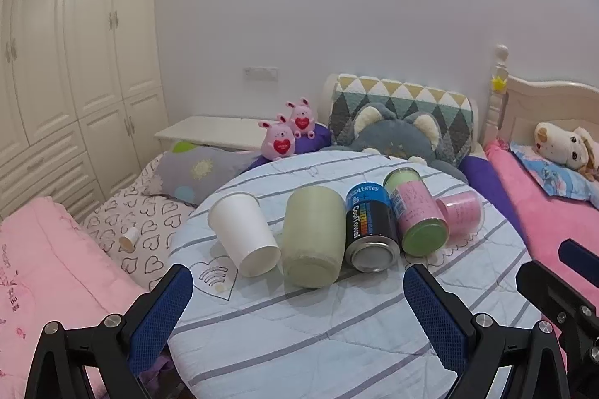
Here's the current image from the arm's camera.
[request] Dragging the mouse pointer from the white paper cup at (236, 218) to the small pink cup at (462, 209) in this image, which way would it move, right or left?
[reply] right
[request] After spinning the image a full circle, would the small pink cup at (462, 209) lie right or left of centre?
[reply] right
